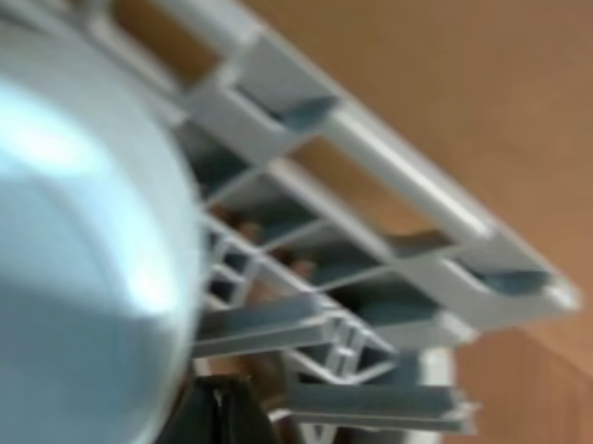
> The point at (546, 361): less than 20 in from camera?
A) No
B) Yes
B) Yes
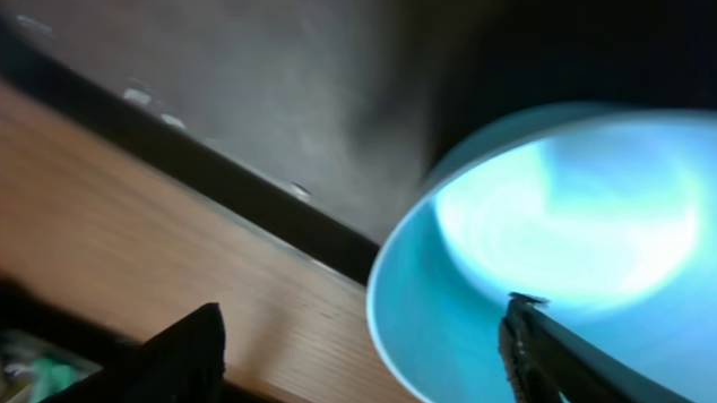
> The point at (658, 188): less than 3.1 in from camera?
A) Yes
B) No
B) No
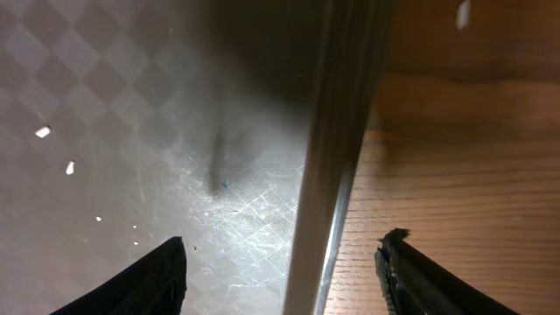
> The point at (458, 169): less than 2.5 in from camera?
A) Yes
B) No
B) No
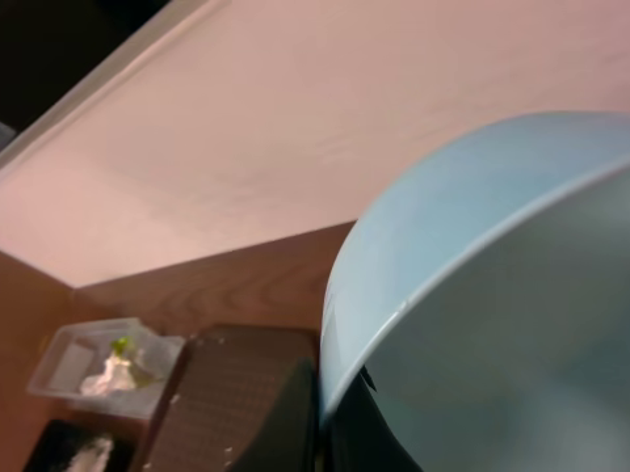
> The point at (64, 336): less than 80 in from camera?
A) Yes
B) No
A) Yes
